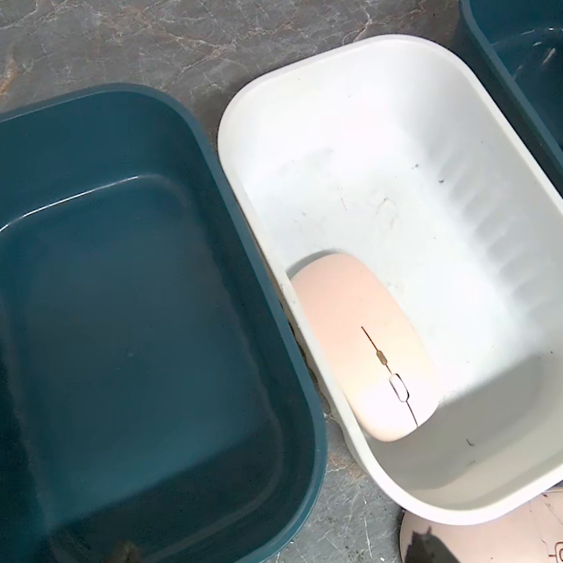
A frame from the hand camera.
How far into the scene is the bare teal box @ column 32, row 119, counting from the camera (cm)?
I'd say 24.1 centimeters.
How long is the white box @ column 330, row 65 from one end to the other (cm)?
24.6 centimeters end to end.
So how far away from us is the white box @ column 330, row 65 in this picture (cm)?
26.4 centimeters.
